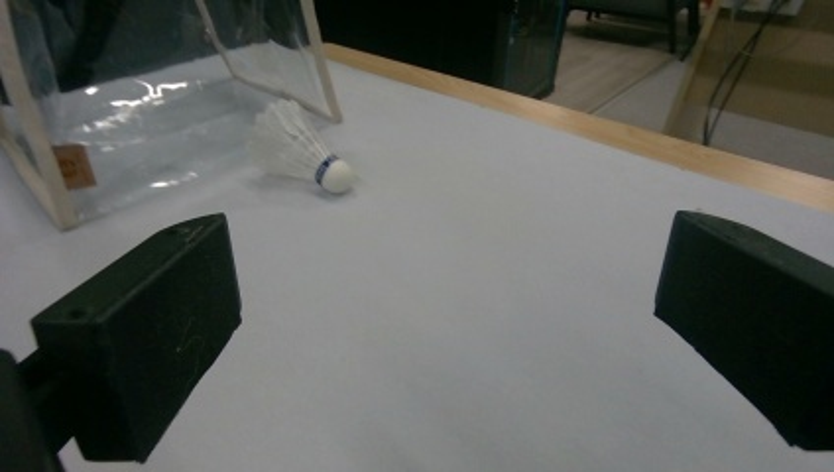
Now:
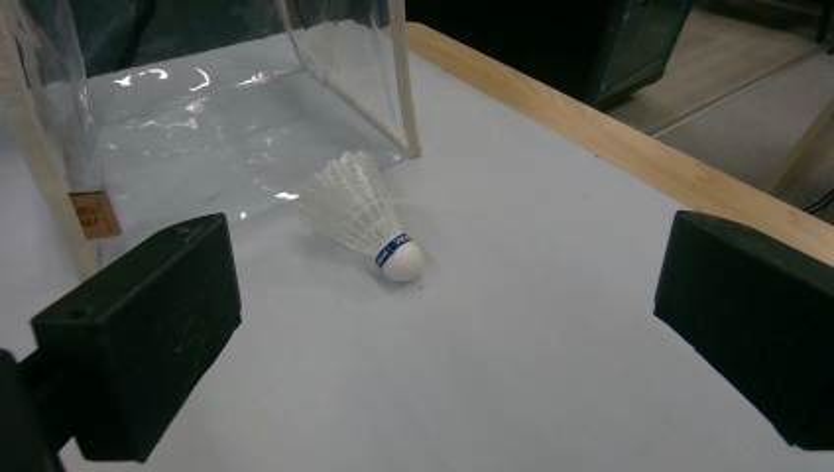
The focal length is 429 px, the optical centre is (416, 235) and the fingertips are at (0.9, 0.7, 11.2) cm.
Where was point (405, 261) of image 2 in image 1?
[338, 174]
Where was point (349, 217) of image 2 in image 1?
[287, 145]
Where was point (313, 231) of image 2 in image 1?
[262, 174]
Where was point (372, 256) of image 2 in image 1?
[312, 177]
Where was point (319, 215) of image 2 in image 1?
[263, 147]
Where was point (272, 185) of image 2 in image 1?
[218, 154]
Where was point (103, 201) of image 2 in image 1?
[81, 155]
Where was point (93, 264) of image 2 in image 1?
[73, 215]
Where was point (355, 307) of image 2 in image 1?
[303, 214]
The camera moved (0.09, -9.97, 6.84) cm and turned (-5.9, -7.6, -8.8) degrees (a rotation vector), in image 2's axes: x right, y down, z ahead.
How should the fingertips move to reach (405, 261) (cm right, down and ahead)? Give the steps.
Match in image 1: (338, 174)
Lens distortion: small
Without the rotation = (338, 174) rotated by (5.9, 7.6, 8.8) degrees = (408, 122)
Shift in y = 122 - 261 = -139 px
Pixels from centre = 122 - 235 = -113 px
Depth = (focal length × move down - pixels from centre × move ahead) / shift = (429 × (-9.97) - (-113) × 6.84) / (-139) = (-4277.13 - (-772.92)) / (-139) = -3504.21 / (-139) = 25.2 cm
Right of the camera = (x - centre x) × depth / focal length = (405 - 416) × 25.2 / 429 = -0.6 cm
Down from the camera = (y - centre y) × depth / focal length = (261 - 235) × 25.2 / 429 = 1.5 cm
Offset = (right, down, depth) - fingertips = (-0.6, 1.5, 25.2) - (0.9, 0.7, 11.2) = (-1.5, 0.8, 14.0) cm
Between the fingers? no
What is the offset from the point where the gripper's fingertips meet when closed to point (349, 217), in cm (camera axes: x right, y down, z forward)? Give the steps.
Match in image 1: (287, 145)
Lens distortion: small
Without the rotation = (287, 145) rotated by (5.9, 7.6, 8.8) degrees = (363, 87)
Shift in y = 87 - 217 = -130 px
Pixels from centre = 87 - 235 = -148 px
Depth = (focal length × move down - pixels from centre × move ahead) / shift = (429 × (-9.97) - (-148) × 6.84) / (-130) = (-4277.13 - (-1012.32)) / (-130) = -3264.81 / (-130) = 25.1 cm
Right of the camera = (x - centre x) × depth / focal length = (349 - 416) × 25.1 / 429 = -3.9 cm
Down from the camera = (y - centre y) × depth / focal length = (217 - 235) × 25.1 / 429 = -1.1 cm
Offset = (right, down, depth) - fingertips = (-3.9, -1.1, 25.1) - (0.9, 0.7, 11.2) = (-4.8, -1.8, 13.9) cm
Between the fingers? no
